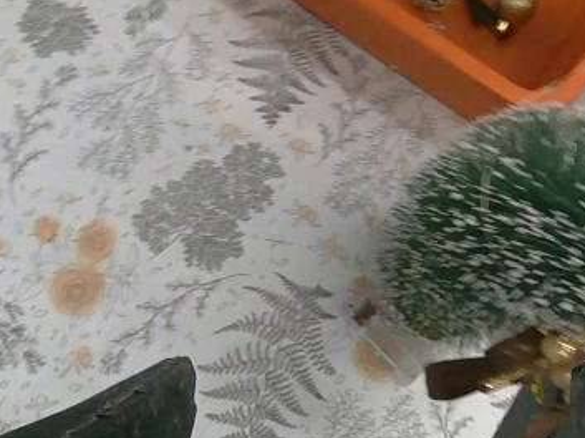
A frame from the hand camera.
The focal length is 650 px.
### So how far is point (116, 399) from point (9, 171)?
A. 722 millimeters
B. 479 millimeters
B

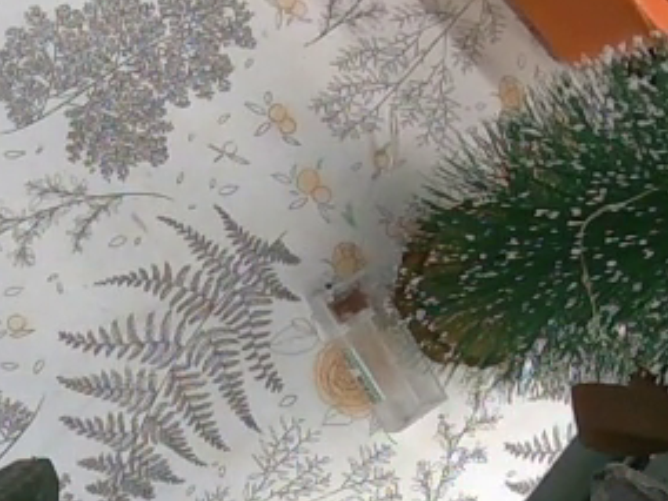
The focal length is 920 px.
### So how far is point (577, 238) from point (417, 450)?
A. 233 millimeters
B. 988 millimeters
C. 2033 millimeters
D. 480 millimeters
A

